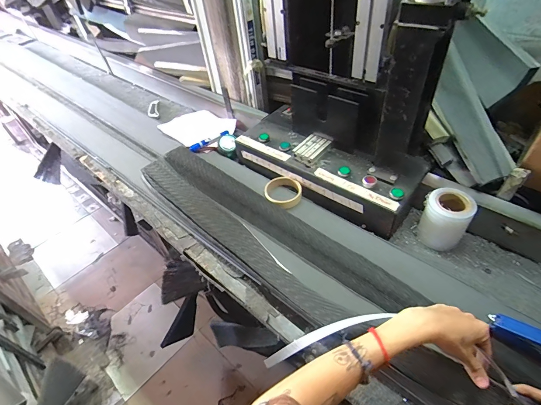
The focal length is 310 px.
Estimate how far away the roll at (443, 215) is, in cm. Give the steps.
Opposite edges: (458, 189), (429, 248)
Actual size: about 13.0 cm
Size in the image = sqrt((458 - 429)^2 + (248 - 189)^2) = 66 px
Distance from the camera = focal length * actual size / size in the image = 310 * 13.0 / 66 = 61.1 cm
